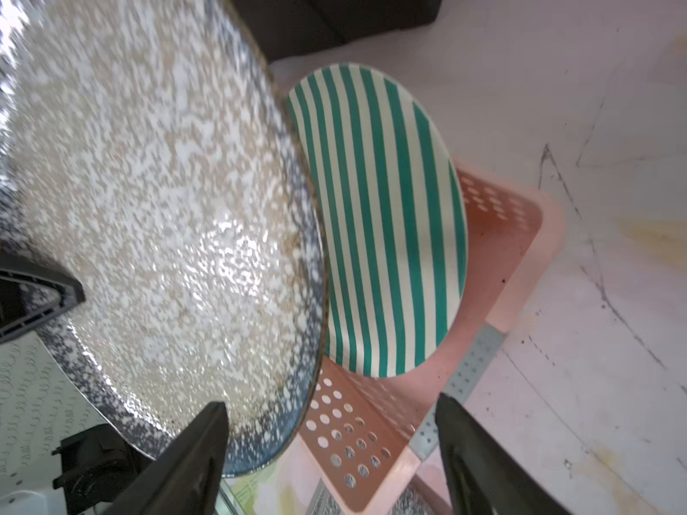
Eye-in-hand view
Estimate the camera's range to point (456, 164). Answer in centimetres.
17.5 centimetres
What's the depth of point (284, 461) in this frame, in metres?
0.338 metres
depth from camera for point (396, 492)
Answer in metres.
0.169 metres
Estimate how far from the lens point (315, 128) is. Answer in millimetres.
254 millimetres
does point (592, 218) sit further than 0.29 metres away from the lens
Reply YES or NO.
NO
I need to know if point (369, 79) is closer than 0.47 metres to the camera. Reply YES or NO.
YES
